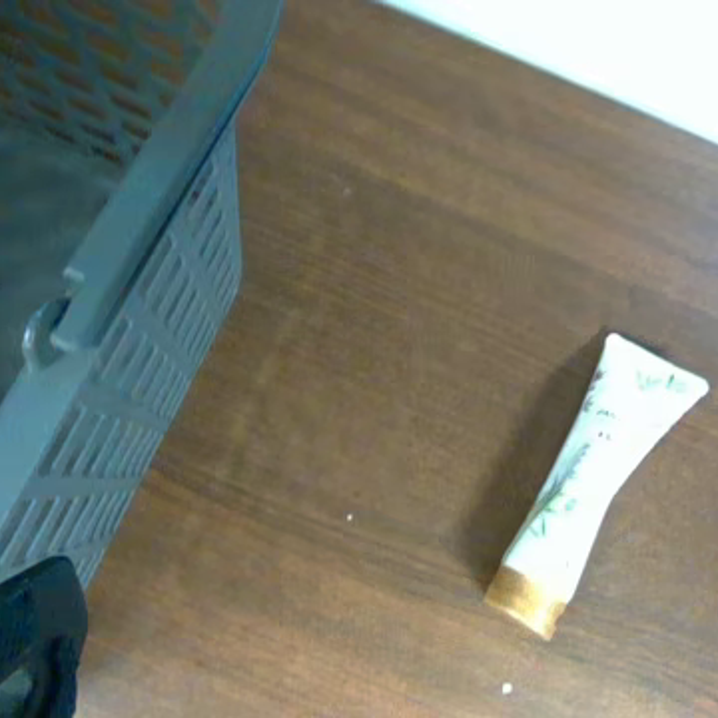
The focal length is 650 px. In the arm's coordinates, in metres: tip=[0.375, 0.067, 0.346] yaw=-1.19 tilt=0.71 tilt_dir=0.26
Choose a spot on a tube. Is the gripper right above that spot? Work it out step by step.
Tube: at (643, 391)
Where the gripper would land: (353, 538)
Error right in the picture ≈ 0.199 m
Error up in the picture ≈ 0.102 m
Picture right, in the arm's axes = (cos(yaw), sin(yaw)) = (cos(-1.19), sin(-1.19)) = (0.372, -0.928)
Picture up, in the arm's axes = (-sin(yaw), cos(yaw)) = (0.928, 0.372)
Move = error right * picture right + error up * picture up = 0.199 * (0.372, -0.928) + 0.102 * (0.928, 0.372) = (0.169, -0.147) m
Goal = tip + move = (0.375, 0.067) + (0.169, -0.147) = (0.544, -0.080) m
Length of the move = sqrt(0.169^2 + (-0.147)^2) = 0.224 m
Lined up (within 0.02 m)? 0.224 >= 0.02, so no
